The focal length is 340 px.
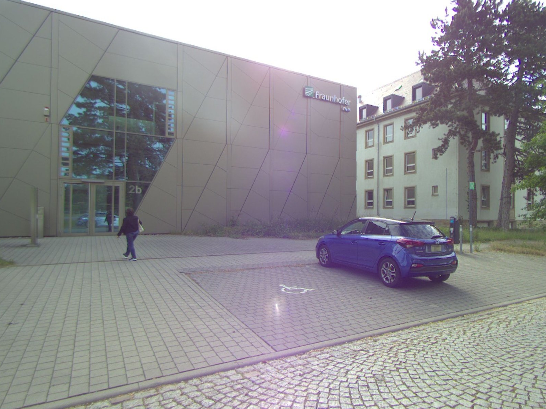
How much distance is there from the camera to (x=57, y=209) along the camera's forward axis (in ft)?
51.4

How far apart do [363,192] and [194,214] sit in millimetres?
26217

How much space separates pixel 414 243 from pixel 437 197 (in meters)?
26.9

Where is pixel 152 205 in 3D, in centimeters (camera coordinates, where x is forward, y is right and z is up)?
(1749, -612, -6)

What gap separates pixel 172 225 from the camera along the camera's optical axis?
17.9m

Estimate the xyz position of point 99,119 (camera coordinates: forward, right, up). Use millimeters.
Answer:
(37848, -18993, 8924)

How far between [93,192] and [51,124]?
132 inches

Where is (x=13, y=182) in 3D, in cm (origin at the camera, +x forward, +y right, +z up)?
(1491, -1109, 92)

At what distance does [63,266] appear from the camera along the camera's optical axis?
8419 mm

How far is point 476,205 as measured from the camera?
3070 centimetres

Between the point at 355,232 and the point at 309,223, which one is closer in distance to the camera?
the point at 355,232

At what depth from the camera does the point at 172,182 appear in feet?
58.8

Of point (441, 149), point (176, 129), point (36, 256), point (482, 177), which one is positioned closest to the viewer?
point (36, 256)

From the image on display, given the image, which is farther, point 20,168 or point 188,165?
point 188,165

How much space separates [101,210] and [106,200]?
0.50m

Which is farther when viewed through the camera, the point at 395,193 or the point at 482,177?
the point at 395,193

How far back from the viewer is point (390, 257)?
23.7ft

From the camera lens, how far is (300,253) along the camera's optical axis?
11.4 meters

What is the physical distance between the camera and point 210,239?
14.7 meters

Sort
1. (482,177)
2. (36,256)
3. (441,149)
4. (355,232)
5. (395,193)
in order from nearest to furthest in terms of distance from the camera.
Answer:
(355,232)
(36,256)
(441,149)
(482,177)
(395,193)

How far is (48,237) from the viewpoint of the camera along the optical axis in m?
14.2

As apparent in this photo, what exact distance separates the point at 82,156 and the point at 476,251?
3872 cm

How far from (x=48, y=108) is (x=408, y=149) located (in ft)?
99.3
